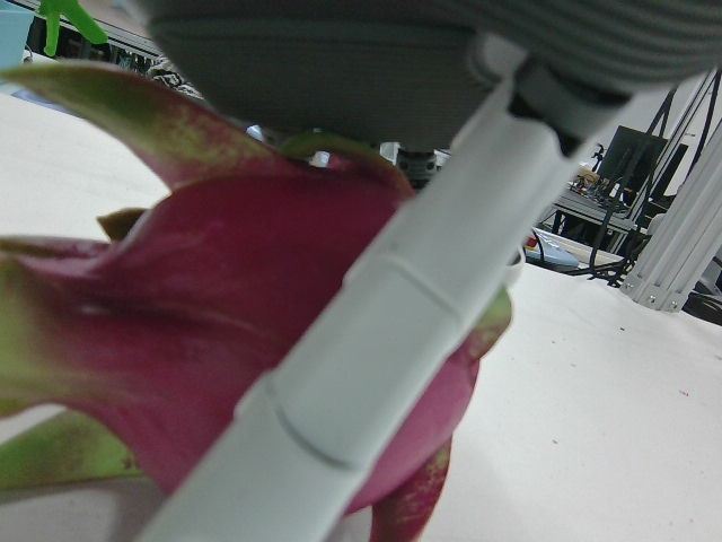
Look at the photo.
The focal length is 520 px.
How far from the camera would you say the magenta skin near (193,339) is in centimetres? Just the number. -> 8.0
Measure the magenta skin near (193,339) to point (33,298), straight line. Measure in centimetres. Just the number. -> 2.3
Does point (153,449) sit beyond the 10 centimeters mark from the camera? Yes or no? -> No.
Please tell me the depth of point (33,298) as seen from the camera. Measure in centimetres. Just the number. -> 7.5
How long would a straight line from point (448,306) to point (56,87) be in centimetres? Just the number. -> 6.7
What's the depth of point (231,210) in this frame in centimetres? Just the number. -> 8.5
Point (448,306) or point (679,293): which one is farther away from the camera? -> point (679,293)
